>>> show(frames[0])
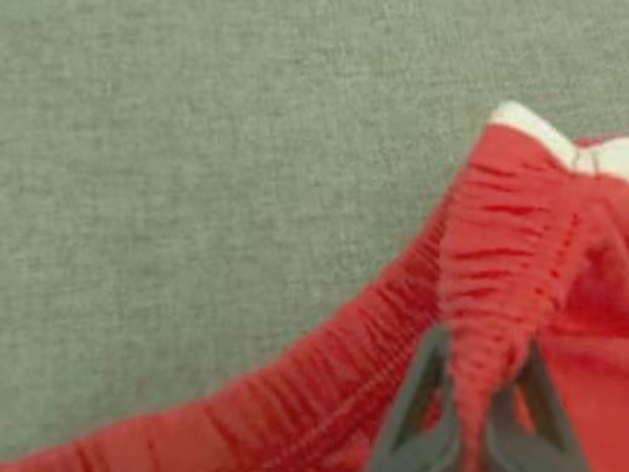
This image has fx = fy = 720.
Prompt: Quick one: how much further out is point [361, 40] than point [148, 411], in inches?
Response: 1.5 inches

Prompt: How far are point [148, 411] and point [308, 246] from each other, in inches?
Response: 1.7 inches

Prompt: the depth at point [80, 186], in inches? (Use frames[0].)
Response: 6.1 inches

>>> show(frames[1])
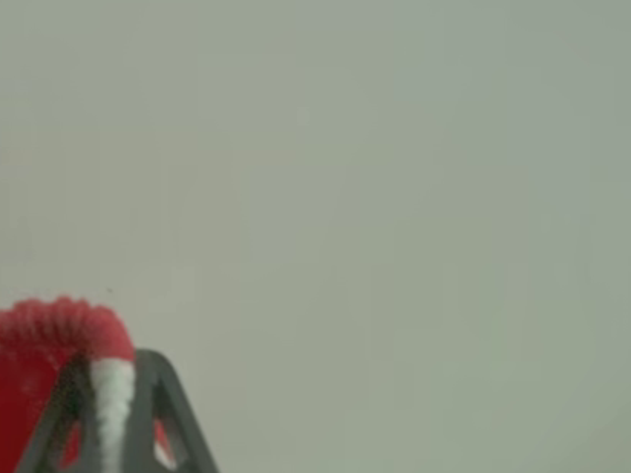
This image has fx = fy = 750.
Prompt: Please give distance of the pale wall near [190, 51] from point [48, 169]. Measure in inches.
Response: 2.8 inches

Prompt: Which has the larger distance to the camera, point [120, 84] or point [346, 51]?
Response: point [346, 51]

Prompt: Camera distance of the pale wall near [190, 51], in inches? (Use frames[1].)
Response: 11.5 inches

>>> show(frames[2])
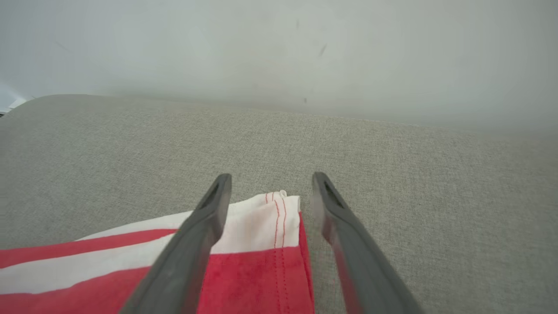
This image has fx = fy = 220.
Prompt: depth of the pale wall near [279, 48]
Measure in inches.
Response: 12.7 inches

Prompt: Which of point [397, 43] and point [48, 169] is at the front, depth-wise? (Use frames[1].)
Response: point [48, 169]

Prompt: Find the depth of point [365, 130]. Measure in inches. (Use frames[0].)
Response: 6.4 inches

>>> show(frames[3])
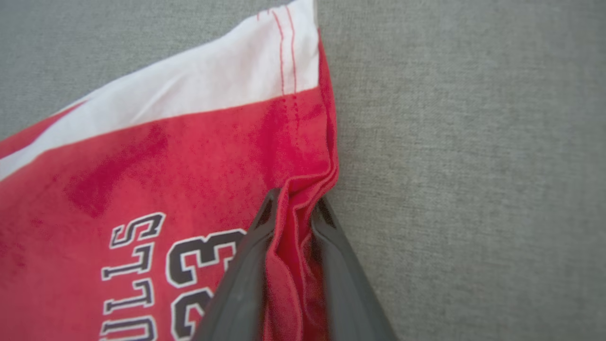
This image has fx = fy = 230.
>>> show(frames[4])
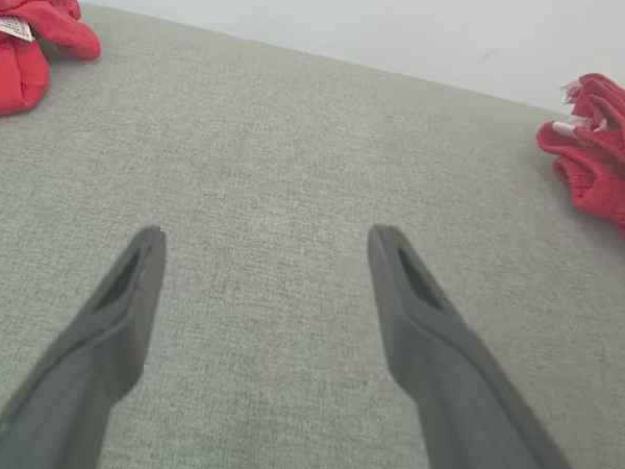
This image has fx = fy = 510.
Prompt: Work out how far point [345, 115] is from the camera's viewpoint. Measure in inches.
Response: 14.3 inches

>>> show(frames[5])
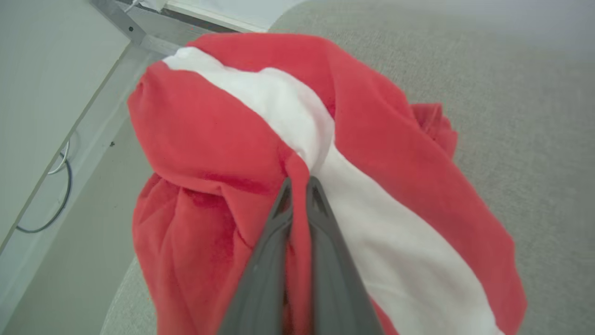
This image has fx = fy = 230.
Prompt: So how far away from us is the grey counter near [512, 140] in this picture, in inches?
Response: 5.9 inches

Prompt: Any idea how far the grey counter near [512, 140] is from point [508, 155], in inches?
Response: 0.5 inches

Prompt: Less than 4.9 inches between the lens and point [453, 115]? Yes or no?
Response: no

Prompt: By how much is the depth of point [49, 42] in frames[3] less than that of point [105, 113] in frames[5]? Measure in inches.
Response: 22.4 inches

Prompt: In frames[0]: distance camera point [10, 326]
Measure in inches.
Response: 5.6 inches

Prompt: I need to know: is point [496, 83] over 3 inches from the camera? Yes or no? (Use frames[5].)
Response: yes

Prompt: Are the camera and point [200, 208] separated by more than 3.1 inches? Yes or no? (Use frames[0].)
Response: yes

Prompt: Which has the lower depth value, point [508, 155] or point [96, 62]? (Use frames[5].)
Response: point [508, 155]

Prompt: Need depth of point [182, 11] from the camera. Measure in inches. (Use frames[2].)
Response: 12.6 inches

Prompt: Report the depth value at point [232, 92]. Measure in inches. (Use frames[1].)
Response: 12.1 inches

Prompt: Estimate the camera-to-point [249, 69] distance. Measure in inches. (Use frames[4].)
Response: 15.5 inches

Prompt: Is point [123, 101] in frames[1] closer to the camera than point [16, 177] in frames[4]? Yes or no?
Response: no

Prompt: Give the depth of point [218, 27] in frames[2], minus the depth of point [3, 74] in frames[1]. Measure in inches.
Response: 2.8 inches

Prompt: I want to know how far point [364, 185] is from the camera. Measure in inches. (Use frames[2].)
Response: 6.2 inches

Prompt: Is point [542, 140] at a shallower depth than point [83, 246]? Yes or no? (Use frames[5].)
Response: yes

